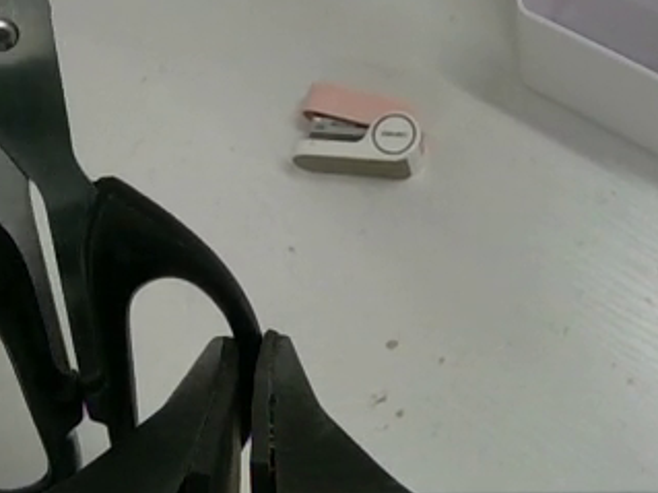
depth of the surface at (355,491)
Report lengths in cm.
7.8 centimetres

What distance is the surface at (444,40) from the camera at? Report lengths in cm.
42.9 centimetres

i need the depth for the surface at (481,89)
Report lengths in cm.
41.7 centimetres

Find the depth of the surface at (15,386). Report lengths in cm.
42.9 centimetres

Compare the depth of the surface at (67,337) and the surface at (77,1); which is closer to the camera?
The surface at (67,337)

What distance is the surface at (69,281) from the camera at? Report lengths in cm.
13.7 centimetres

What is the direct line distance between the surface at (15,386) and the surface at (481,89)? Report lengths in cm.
29.0 centimetres

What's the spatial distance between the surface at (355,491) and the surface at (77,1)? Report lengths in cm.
47.0 centimetres

